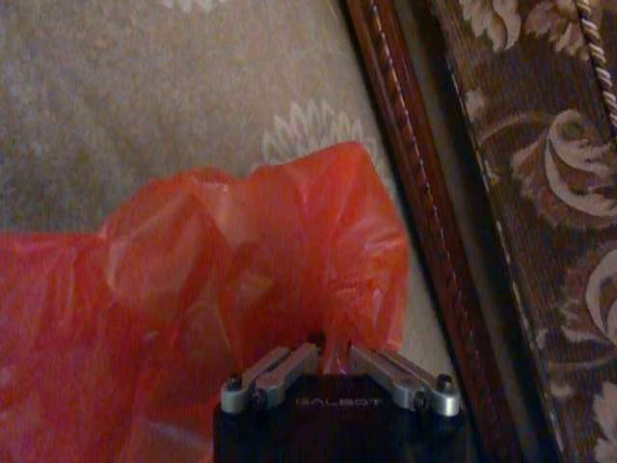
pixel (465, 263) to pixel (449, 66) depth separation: 19.2 centimetres
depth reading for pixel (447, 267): 69.3 centimetres
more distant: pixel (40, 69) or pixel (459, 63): pixel (459, 63)
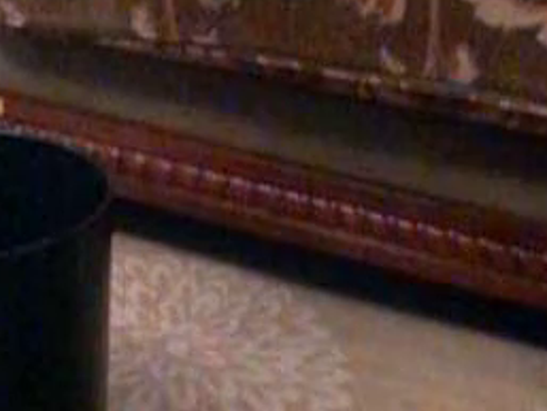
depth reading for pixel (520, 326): 104.6 centimetres
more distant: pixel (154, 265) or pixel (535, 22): pixel (154, 265)
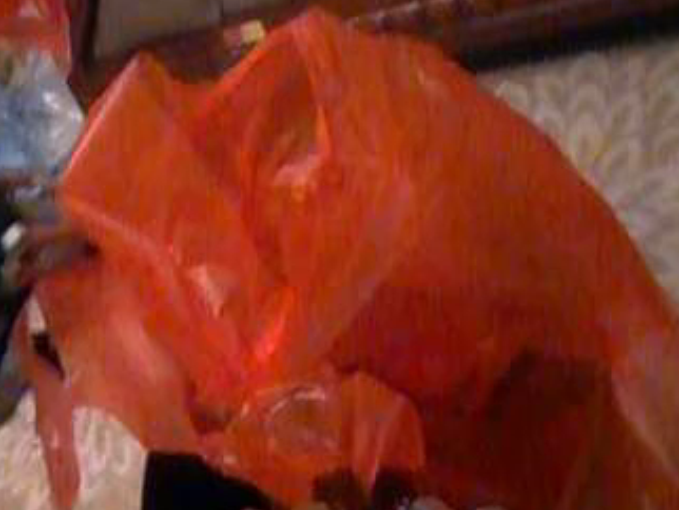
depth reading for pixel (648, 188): 67.6 centimetres
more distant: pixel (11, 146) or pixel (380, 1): pixel (11, 146)
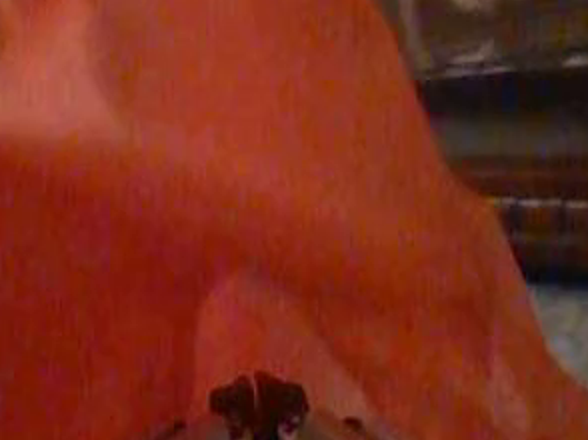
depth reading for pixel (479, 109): 65.2 centimetres
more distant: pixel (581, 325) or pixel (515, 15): pixel (581, 325)
